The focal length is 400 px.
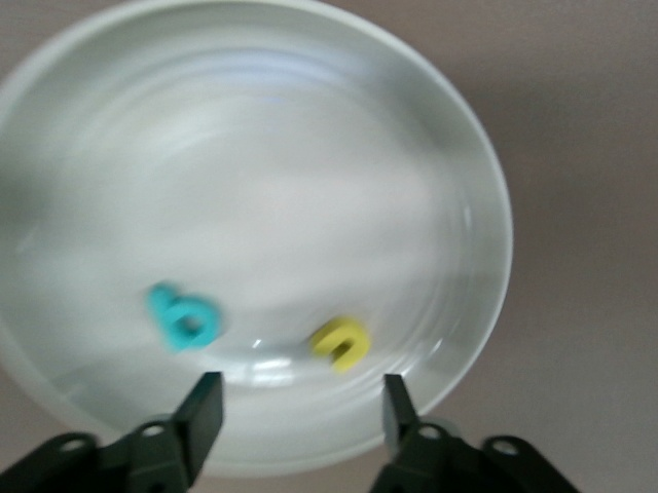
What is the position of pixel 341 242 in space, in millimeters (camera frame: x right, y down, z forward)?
(4, -2, 172)

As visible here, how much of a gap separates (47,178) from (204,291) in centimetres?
7.2

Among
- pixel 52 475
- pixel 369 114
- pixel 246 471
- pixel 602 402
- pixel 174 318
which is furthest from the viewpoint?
pixel 602 402

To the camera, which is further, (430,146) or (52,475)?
(430,146)

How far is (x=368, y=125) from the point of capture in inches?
5.87

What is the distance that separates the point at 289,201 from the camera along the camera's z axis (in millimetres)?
162

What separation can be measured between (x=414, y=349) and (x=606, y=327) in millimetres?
109

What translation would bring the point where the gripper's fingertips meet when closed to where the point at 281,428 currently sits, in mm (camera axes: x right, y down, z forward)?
(-15, 33, 39)

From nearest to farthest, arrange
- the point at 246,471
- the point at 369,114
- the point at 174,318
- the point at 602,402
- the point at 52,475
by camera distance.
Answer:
the point at 52,475 < the point at 369,114 < the point at 174,318 < the point at 246,471 < the point at 602,402

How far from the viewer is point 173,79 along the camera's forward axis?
5.29 inches

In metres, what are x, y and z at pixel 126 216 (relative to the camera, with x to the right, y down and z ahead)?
(-0.081, -0.013, 0.157)

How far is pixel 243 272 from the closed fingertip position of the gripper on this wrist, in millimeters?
57

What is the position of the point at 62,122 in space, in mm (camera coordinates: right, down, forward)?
(-90, -42, 131)

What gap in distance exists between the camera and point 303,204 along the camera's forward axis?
0.535 ft

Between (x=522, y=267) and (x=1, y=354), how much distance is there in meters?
0.25

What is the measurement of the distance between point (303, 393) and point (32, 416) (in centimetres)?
14.2

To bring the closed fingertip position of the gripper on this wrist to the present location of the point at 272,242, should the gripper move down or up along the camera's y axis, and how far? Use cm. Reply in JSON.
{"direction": "up", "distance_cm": 6.2}

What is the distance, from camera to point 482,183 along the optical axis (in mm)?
149

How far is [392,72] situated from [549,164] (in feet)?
0.28

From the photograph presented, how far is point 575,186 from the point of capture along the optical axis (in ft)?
0.58

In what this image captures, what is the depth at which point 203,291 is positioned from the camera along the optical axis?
175 mm

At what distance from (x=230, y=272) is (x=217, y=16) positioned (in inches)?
3.84

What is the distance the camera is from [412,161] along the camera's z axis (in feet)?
0.51

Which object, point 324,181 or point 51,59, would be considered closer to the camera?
point 51,59

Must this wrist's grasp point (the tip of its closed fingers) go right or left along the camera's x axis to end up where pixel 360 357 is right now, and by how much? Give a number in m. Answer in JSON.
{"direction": "right", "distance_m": 0.025}

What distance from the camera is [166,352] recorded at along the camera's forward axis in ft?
0.61

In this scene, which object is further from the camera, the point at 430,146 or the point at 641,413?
the point at 641,413
